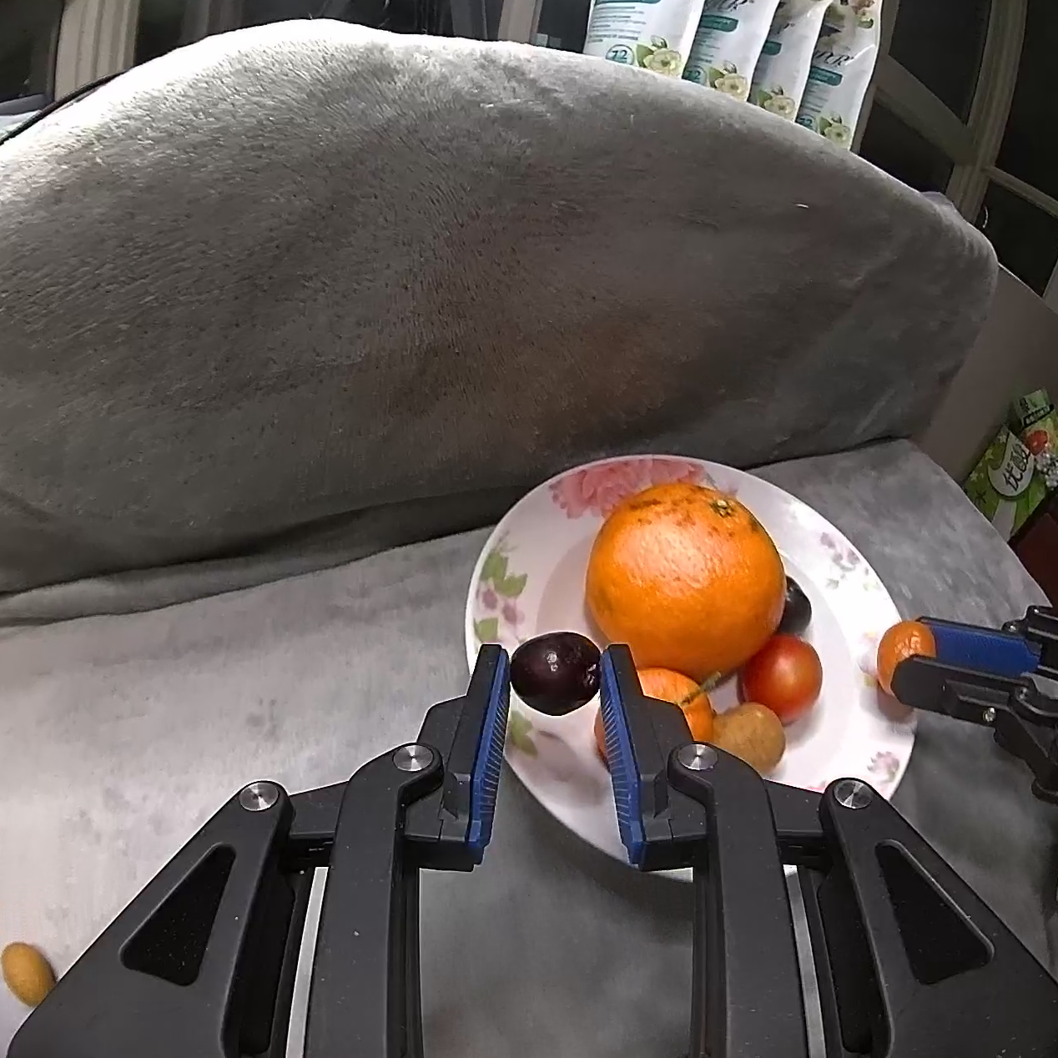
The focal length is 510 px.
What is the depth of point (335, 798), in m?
0.073
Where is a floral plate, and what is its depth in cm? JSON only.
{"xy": [525, 589], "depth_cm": 18.3}
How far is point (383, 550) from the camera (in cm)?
21.1
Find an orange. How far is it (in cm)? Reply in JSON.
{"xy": [687, 581], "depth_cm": 15.3}
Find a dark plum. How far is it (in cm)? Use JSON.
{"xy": [557, 667], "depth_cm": 11.8}
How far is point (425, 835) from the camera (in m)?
0.067
